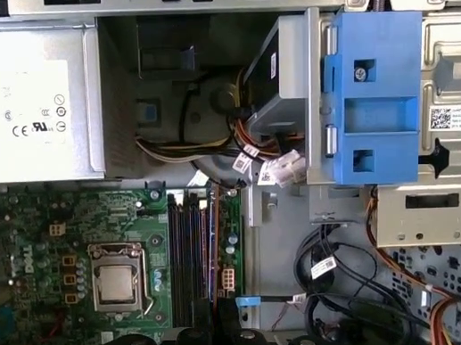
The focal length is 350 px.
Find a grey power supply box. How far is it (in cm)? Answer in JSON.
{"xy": [11, 102], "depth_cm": 18.1}
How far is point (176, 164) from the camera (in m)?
0.335
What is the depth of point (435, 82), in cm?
18.0
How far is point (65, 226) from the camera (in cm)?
33.2
